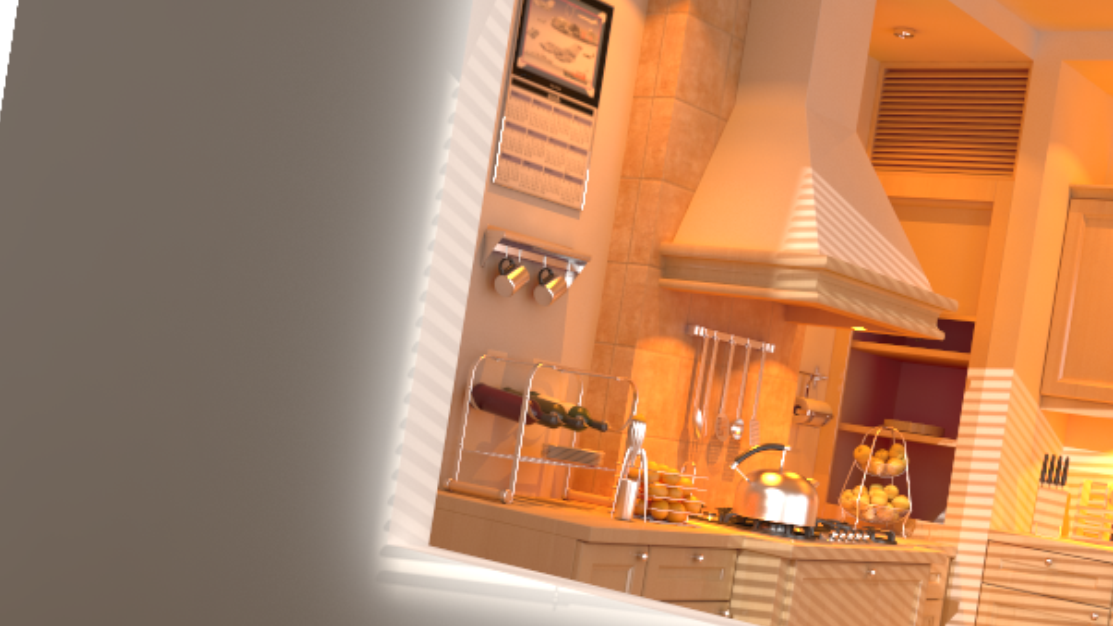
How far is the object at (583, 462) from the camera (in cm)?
461.3
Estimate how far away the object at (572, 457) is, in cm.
461.3
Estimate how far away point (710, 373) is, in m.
5.086
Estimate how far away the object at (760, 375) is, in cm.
532.3
